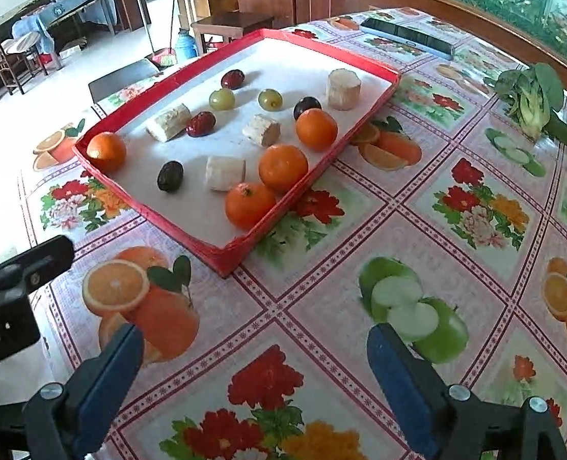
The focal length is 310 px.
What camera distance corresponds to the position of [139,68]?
993 mm

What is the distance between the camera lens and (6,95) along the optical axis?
2.234m

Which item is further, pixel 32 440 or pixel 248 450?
pixel 248 450

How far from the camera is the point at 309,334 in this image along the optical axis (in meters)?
0.174

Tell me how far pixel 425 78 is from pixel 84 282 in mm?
448

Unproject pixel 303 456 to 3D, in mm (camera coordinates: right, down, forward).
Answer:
(13, 116, 131)

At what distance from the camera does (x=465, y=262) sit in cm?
20.1

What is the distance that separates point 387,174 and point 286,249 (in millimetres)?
112

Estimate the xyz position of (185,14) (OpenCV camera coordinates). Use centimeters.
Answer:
(-64.4, -153.7, 175.3)

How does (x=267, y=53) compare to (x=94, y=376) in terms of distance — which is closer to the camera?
(x=94, y=376)

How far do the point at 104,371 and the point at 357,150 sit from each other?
9.93 inches

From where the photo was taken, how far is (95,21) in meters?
2.703

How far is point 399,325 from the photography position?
177mm

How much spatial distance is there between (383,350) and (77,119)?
38.7cm

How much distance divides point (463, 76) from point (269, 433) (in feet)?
1.647

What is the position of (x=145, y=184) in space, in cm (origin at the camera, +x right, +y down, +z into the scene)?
(-11.2, -3.8, 23.7)

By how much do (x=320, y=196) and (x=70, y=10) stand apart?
146.75 inches

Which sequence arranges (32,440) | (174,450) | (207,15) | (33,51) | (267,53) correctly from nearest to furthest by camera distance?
(32,440) → (174,450) → (267,53) → (207,15) → (33,51)

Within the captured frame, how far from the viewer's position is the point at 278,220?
213 millimetres

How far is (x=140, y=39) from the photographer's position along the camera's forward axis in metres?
2.466

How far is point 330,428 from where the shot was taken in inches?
5.57

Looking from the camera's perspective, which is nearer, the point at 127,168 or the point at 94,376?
the point at 94,376

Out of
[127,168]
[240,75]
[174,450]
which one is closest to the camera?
[174,450]
